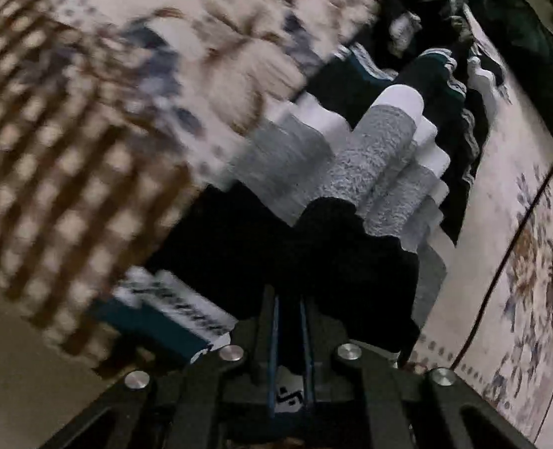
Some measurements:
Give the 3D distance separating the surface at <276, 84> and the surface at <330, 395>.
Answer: about 24.1 centimetres
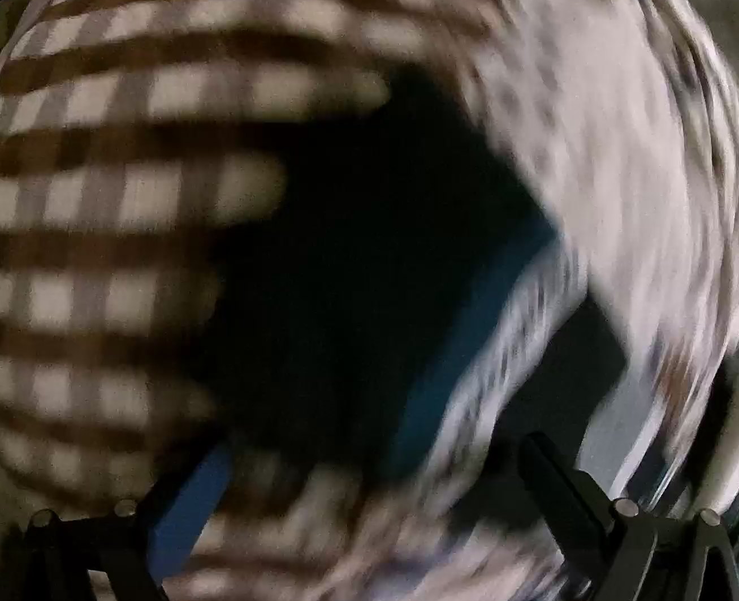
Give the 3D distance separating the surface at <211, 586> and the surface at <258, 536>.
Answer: about 4.4 centimetres
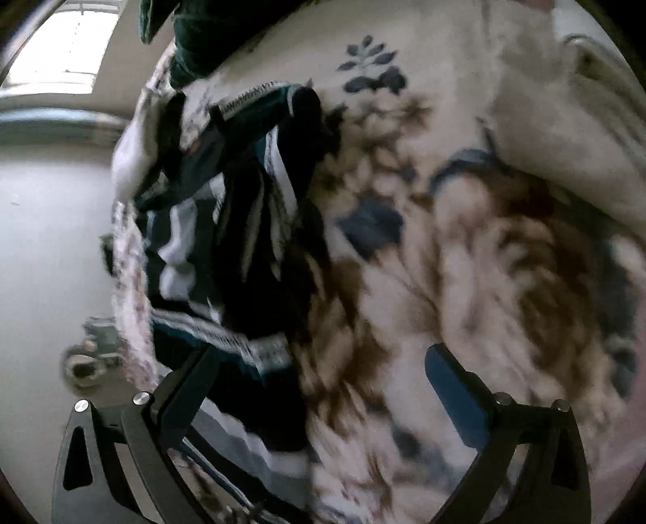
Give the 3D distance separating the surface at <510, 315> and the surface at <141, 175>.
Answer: about 73.0 centimetres
